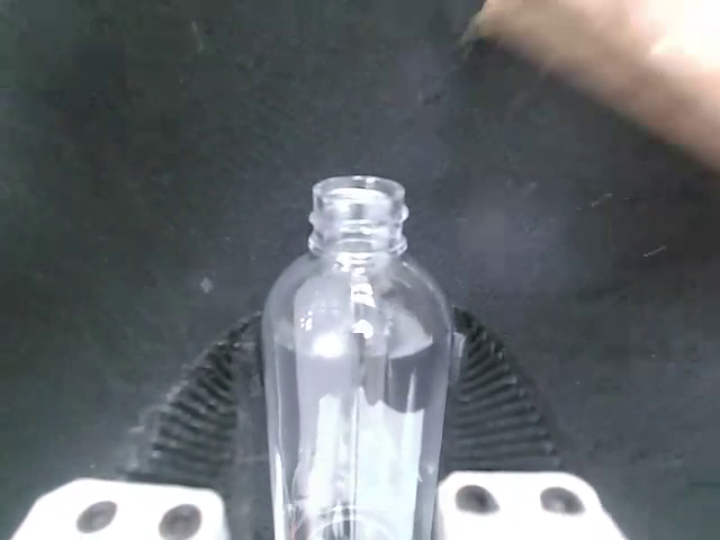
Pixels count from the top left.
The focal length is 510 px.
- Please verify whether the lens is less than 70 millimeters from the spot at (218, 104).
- No
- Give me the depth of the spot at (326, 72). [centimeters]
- The camera is 12.4 centimeters from the spot at (326, 72).
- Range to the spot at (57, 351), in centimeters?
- The depth is 15.1 centimeters.
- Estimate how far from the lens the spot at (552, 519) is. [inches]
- 2.9 inches, roughly.
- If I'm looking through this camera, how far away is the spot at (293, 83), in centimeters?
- The depth is 12.5 centimeters.
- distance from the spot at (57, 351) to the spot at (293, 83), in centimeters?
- That's roughly 10.4 centimeters.
